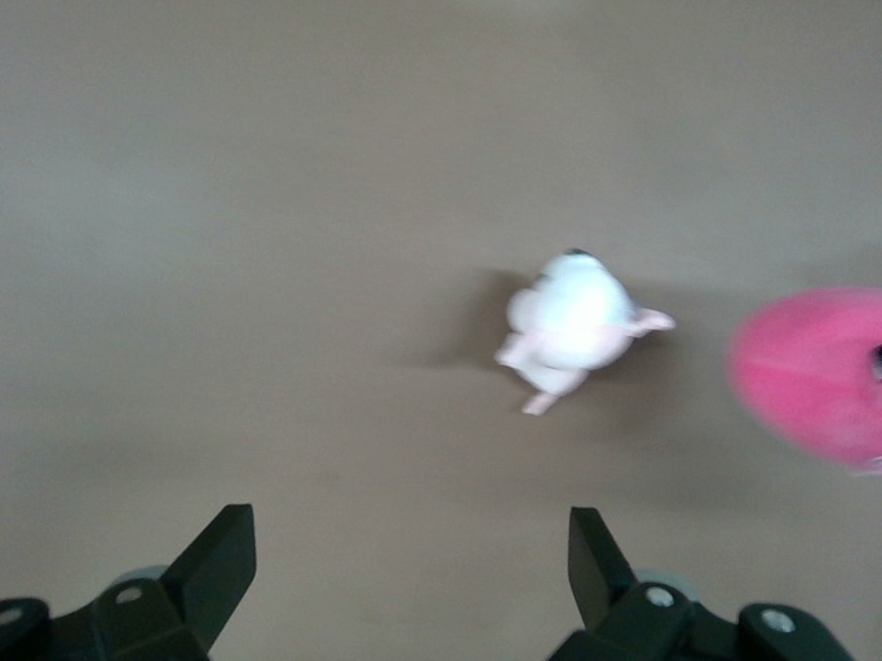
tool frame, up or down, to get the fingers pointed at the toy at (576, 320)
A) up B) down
A)

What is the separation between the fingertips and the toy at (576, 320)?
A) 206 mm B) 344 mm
B)

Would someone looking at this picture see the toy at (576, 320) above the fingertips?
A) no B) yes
B)

